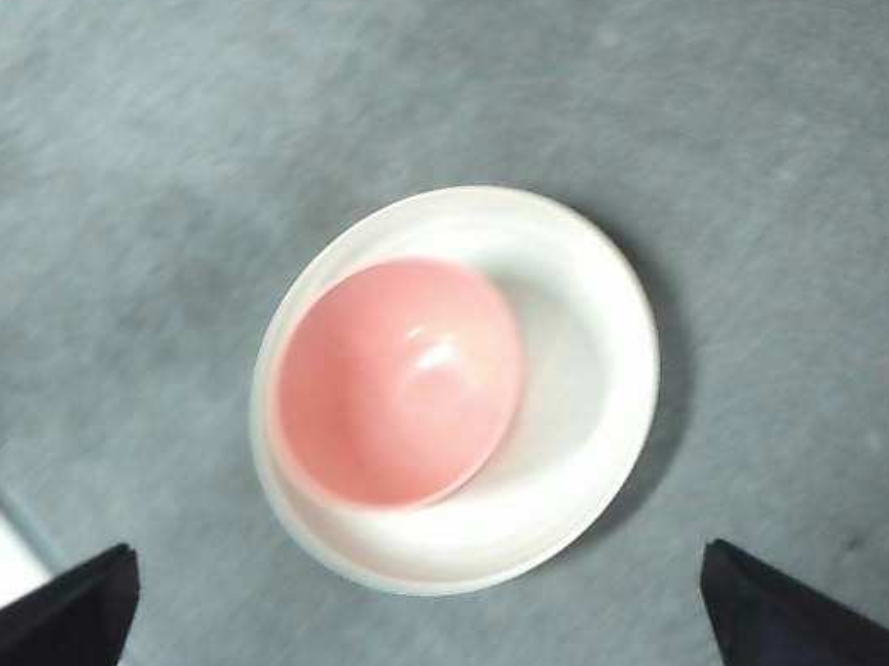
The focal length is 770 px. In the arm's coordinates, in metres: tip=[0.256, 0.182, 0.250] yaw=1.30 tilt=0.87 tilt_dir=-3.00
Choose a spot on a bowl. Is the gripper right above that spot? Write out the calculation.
Bowl: at (398, 381)
Going straight down, the gripper lands at: (654, 659)
Gap right in the picture ≈ -0.107 m
Gap up in the picture ≈ 0.131 m
Picture right, in the arm's axes = (cos(yaw), sin(yaw)) = (cos(1.30), sin(1.30)) = (0.267, 0.964)
Picture up, in the arm's axes = (-sin(yaw), cos(yaw)) = (-0.964, 0.267)
Move = gap right · picture right + gap up · picture up = -0.107 · (0.267, 0.964) + 0.131 · (-0.964, 0.267) = (-0.155, -0.068) m
Target = tip + move = (0.256, 0.182) + (-0.155, -0.068) = (0.101, 0.114) m
Distance to move = √((-0.155)² + (-0.068)²) = 0.169 m
Lined up (within 0.02 m)? 0.169 ≥ 0.02, so no
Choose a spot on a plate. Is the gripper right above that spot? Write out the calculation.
Plate: at (594, 368)
Going straight down, the gripper lands at: (654, 659)
Gap right in the picture ≈ -0.010 m
Gap up in the picture ≈ 0.124 m
Picture right, in the arm's axes = (cos(yaw), sin(yaw)) = (cos(1.30), sin(1.30)) = (0.267, 0.964)
Picture up, in the arm's axes = (-sin(yaw), cos(yaw)) = (-0.964, 0.267)
Move = gap right · picture right + gap up · picture up = -0.010 · (0.267, 0.964) + 0.124 · (-0.964, 0.267) = (-0.122, 0.023) m
Target = tip + move = (0.256, 0.182) + (-0.122, 0.023) = (0.134, 0.205) m
Distance to move = √((-0.122)² + 0.023²) = 0.124 m
Lined up (within 0.02 m)? 0.124 ≥ 0.02, so no
